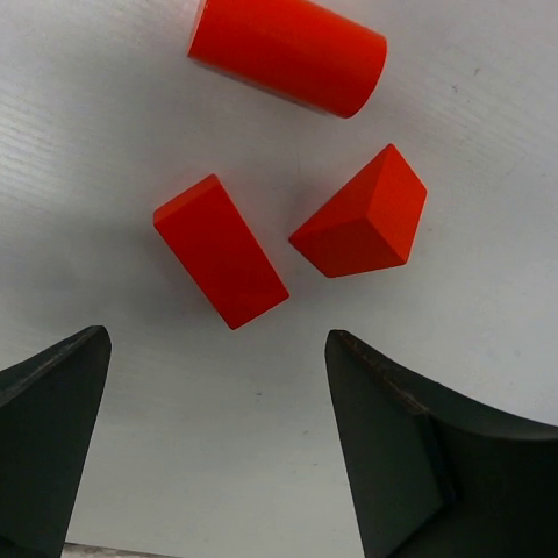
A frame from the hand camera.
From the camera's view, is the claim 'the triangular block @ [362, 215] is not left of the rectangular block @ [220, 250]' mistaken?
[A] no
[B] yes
[A] no
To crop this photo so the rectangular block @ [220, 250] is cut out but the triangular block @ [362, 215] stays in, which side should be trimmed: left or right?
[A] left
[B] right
[A] left
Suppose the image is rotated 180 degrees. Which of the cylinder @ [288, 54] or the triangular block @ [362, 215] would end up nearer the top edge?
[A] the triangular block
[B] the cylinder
[A] the triangular block
